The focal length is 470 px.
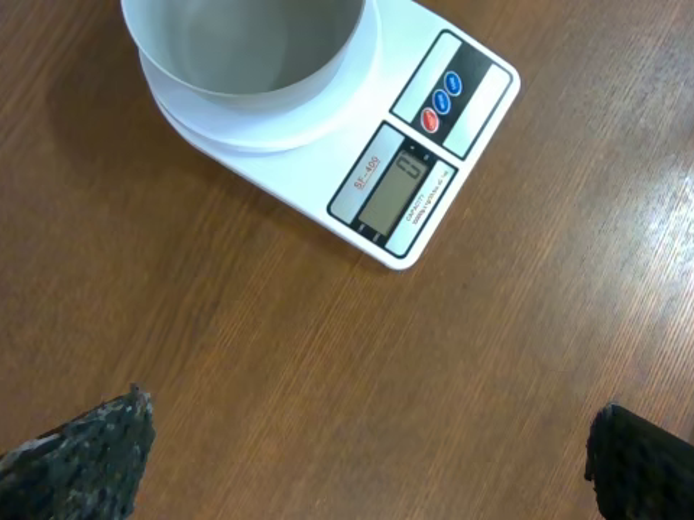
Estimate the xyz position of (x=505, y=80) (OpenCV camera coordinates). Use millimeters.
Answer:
(102, -115, 294)

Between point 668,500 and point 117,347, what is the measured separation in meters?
0.296

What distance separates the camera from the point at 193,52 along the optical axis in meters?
0.274

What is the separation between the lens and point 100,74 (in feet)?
1.060

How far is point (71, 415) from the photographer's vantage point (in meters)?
0.292

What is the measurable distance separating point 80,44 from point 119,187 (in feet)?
0.346

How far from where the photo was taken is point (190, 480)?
0.283 metres

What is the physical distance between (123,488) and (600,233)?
0.298m

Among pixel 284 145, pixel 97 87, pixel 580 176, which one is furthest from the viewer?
pixel 97 87

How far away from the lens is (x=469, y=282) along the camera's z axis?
11.56 inches

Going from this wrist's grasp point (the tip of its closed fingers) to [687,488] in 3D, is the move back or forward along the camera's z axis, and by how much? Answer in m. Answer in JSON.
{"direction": "back", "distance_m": 0.028}

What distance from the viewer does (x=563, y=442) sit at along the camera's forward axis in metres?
0.278

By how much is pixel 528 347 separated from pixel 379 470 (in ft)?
0.388

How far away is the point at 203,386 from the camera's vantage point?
29.1 centimetres

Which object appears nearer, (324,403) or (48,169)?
(324,403)

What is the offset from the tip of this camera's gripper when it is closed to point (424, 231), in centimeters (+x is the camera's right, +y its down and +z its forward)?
(4.2, -5.1, 18.8)

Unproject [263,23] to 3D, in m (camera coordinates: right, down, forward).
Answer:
(-0.048, -0.138, 0.277)

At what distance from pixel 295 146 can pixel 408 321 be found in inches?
4.95

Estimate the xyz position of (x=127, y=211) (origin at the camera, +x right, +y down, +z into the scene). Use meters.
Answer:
(-0.139, -0.031, 0.309)

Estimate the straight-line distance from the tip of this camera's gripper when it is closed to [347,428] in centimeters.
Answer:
20.1

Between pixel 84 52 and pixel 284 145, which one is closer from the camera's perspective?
pixel 284 145

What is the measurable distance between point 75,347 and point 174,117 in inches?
6.00

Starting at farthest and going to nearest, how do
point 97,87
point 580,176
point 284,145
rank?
1. point 97,87
2. point 580,176
3. point 284,145

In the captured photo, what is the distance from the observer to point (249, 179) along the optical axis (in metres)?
0.289

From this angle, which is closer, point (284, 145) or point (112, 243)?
point (284, 145)

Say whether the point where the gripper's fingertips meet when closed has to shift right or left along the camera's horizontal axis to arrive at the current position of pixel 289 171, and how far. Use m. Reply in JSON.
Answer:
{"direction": "left", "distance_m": 0.039}

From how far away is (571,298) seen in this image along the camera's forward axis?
0.951ft
